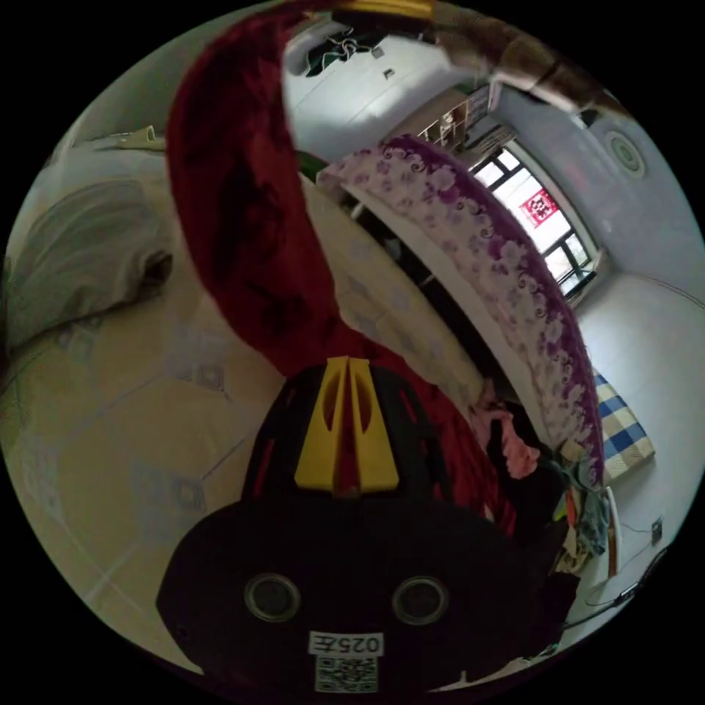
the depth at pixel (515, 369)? Approximately 0.656 m
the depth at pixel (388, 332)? Approximately 0.557 m
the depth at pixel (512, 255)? Approximately 0.520 m
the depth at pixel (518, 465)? Approximately 0.599 m
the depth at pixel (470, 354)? Approximately 0.782 m
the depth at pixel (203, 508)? Approximately 0.124 m
